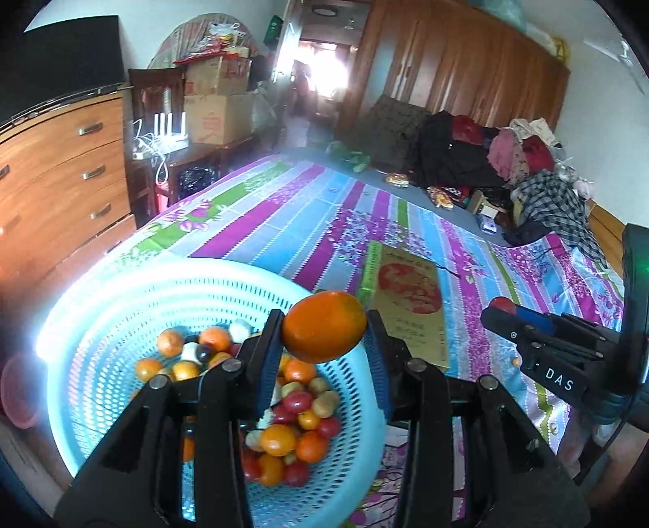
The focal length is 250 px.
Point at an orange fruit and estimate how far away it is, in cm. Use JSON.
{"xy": [323, 327], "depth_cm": 9.9}
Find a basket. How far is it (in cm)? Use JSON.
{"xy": [122, 293], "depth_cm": 22.6}
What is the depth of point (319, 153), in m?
1.212
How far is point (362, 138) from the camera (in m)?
1.809
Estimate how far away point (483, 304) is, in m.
0.581
